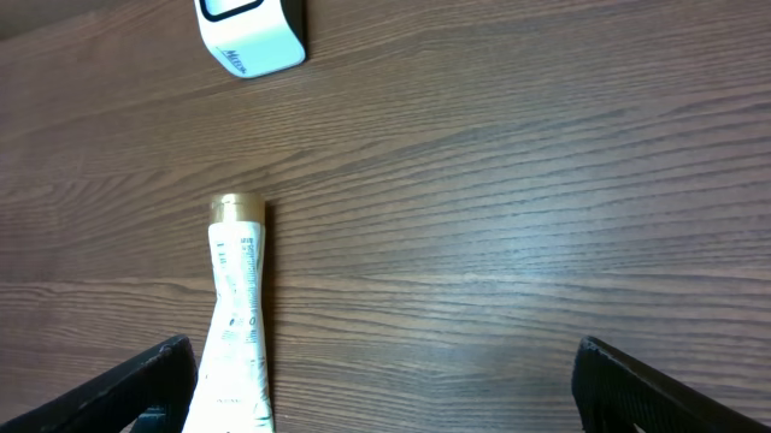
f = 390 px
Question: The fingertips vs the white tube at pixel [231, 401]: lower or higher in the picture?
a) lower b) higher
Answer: b)

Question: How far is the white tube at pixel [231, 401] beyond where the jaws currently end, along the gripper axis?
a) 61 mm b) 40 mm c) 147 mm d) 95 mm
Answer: c)

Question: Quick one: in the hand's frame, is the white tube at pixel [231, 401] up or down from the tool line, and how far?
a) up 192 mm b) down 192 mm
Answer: b)

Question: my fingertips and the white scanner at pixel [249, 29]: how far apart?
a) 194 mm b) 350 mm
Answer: b)

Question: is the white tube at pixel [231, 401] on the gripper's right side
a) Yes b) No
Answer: b)

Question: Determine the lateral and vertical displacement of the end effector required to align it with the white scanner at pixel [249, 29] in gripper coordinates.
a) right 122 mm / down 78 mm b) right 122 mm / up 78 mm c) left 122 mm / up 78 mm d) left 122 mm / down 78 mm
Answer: c)

